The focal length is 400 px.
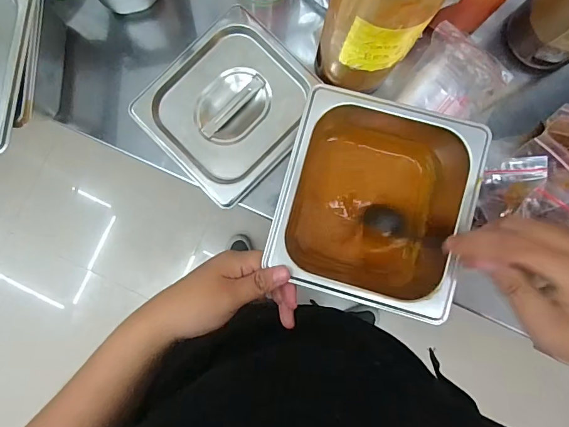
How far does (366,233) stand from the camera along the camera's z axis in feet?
1.401

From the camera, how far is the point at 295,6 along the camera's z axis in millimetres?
481

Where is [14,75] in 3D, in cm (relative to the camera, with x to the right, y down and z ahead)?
(-24.7, -12.7, 33.7)

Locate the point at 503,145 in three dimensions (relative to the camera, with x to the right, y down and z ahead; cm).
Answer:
(24.4, -7.8, 46.0)

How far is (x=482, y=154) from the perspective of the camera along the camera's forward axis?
34.8cm

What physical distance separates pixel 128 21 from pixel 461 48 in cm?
39.2

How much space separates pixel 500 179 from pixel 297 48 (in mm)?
311

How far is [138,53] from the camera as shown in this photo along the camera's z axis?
490 mm

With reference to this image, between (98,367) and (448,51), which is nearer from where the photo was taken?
(98,367)

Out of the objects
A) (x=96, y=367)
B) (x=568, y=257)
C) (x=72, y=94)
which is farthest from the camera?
(x=72, y=94)

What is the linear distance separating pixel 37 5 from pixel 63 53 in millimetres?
89

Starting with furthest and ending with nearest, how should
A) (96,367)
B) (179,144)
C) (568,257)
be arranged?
(179,144)
(96,367)
(568,257)

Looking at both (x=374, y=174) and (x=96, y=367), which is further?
(x=374, y=174)

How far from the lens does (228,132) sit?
0.439 m

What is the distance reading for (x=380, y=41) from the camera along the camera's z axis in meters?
0.314

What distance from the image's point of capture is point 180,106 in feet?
1.387

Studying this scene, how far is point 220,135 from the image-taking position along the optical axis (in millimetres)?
436

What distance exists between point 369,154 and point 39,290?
5.683ft

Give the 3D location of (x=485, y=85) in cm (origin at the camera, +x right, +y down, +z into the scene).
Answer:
(21.6, -14.0, 43.8)

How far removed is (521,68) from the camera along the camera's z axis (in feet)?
1.490

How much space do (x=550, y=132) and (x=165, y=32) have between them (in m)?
0.448

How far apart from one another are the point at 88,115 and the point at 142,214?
3.989 ft
